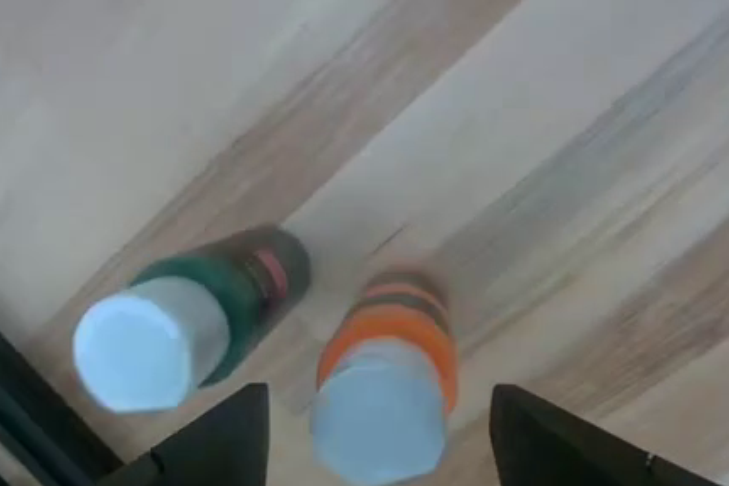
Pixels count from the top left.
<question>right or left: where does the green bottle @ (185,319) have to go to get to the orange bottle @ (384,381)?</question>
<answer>right</answer>
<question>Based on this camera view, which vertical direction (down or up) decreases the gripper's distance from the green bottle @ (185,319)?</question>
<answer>up</answer>
